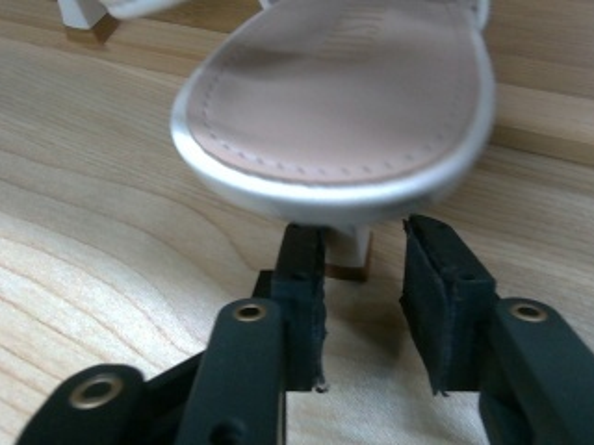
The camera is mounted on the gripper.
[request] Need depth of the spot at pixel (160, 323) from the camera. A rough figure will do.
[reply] 0.12m.
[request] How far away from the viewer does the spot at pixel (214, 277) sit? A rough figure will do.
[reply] 0.12m.
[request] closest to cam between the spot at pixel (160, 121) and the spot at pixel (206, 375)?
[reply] The spot at pixel (206, 375).
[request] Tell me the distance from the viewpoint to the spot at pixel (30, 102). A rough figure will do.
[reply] 0.18m.
